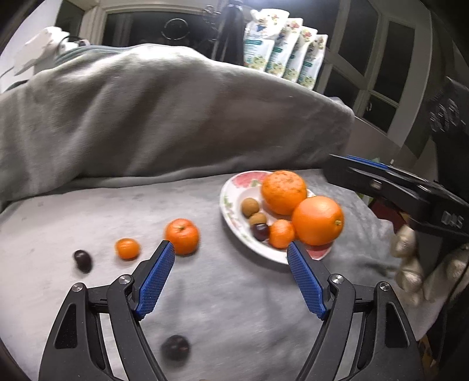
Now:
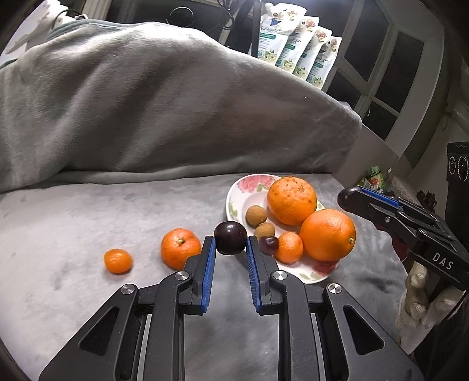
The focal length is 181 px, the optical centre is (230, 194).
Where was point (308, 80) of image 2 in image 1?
[299, 80]
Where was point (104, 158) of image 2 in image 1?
[114, 165]
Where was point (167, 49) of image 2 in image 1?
[160, 68]
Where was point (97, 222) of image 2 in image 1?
[110, 219]
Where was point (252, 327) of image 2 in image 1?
[246, 306]
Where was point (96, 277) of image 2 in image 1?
[108, 263]
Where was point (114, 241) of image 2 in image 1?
[124, 233]
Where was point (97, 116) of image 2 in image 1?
[106, 129]
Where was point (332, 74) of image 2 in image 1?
[327, 72]
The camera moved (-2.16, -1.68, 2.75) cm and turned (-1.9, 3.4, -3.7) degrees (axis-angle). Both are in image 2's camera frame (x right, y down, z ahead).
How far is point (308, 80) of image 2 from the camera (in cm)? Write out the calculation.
Same point in image 1: (299, 80)
Lens distortion: too large to triangulate
Estimated depth ≈ 43.9 cm
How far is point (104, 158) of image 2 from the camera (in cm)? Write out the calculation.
Same point in image 1: (114, 165)
Lens distortion: too large to triangulate
Estimated depth ≈ 20.4 cm
